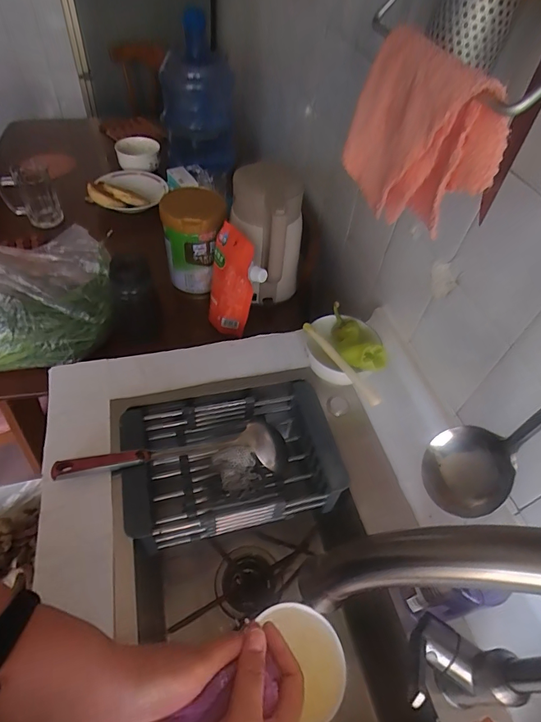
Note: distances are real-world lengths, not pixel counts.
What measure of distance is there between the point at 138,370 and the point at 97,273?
22.2cm

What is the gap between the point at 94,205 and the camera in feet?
3.61

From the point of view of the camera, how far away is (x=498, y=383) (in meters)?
0.56

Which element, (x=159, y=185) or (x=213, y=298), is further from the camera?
(x=159, y=185)

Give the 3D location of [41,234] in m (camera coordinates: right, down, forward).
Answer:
(-0.592, -0.325, 1.059)

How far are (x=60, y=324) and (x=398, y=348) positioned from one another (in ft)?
2.06

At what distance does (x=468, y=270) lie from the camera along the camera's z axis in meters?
0.59

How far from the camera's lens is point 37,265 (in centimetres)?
77.1

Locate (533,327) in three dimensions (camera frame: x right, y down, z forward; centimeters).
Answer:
(31.7, -4.0, 49.4)

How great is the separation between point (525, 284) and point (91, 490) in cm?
62.0

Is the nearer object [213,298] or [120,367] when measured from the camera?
[120,367]

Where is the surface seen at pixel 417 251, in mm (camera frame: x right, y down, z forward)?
(251, -187, 699)

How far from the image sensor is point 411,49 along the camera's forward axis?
393 mm

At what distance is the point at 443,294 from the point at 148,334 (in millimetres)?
696

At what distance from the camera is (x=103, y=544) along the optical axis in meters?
0.53

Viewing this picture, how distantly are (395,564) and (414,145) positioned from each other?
38.0 cm

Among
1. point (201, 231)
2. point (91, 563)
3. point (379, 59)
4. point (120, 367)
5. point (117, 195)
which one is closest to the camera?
point (379, 59)

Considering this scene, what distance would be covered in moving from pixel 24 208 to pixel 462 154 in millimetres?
1019

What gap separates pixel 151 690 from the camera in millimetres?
281

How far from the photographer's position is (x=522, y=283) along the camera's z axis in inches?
20.02

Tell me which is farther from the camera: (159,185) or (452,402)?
(159,185)

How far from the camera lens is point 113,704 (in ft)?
0.89

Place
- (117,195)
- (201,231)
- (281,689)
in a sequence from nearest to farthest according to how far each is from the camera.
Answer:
(281,689), (201,231), (117,195)
